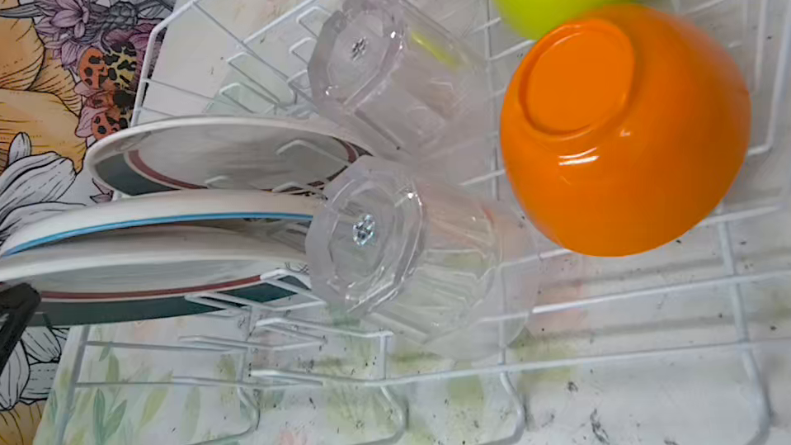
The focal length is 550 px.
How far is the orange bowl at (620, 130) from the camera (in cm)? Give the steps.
True size ~ 10.0 cm
Edges: (571, 19), (680, 237)
Apparent size = sqrt((680 - 571)**2 + (237 - 19)**2) = 244 px
Distance = focal length * true size / apparent size = 550 * 10.0 / 244 = 22.5 cm
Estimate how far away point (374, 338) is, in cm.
37.0
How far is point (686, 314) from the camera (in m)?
0.26
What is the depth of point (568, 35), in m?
0.25
